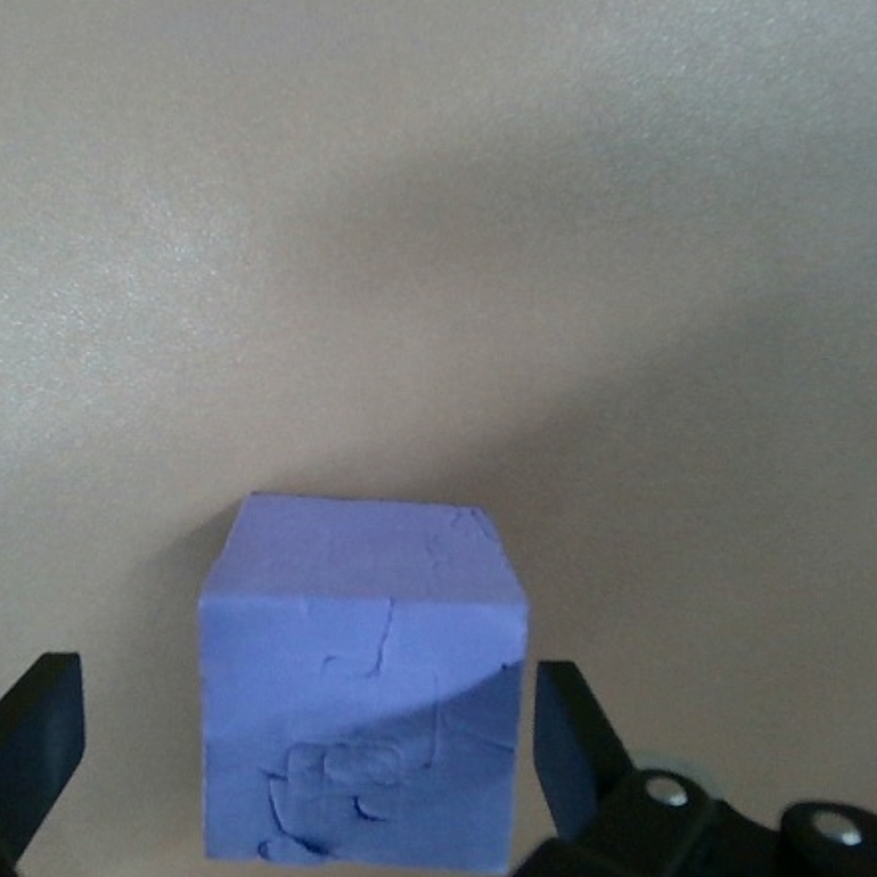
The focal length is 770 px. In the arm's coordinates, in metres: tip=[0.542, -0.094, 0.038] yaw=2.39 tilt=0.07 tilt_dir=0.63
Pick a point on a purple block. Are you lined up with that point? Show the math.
Purple block: at (362, 708)
Where the gripper would land: (309, 699)
Offset right in the picture ~ 0.012 m
Offset up in the picture ~ 0.008 m
Picture right, in the arm's axes = (cos(yaw), sin(yaw)) = (cos(2.39), sin(2.39)) = (-0.731, 0.683)
Picture up, in the arm's axes = (-sin(yaw), cos(yaw)) = (-0.683, -0.731)
Move = offset right * picture right + offset up * picture up = 0.012 * (-0.731, 0.683) + 0.008 * (-0.683, -0.731) = (-0.014, 0.002) m
Target = tip + move = (0.542, -0.094) + (-0.014, 0.002) = (0.528, -0.092) m
Length of the move = sqrt((-0.014)**2 + 0.002**2) = 0.014 m
Lined up (within 0.02 m)? 0.014 < 0.02, so yes
